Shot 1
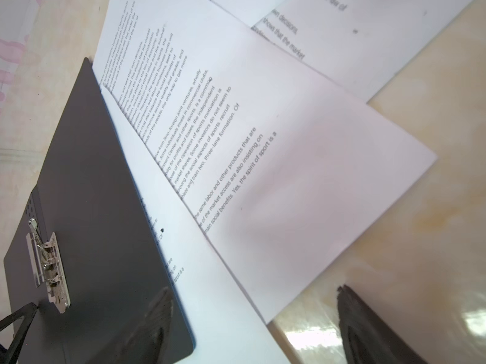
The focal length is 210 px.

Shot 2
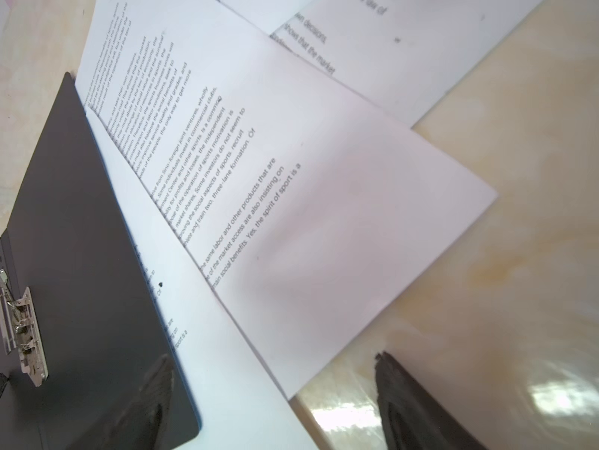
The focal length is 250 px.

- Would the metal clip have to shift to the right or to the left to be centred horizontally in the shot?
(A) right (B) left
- A
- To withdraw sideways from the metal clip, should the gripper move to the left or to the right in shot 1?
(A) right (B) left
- A
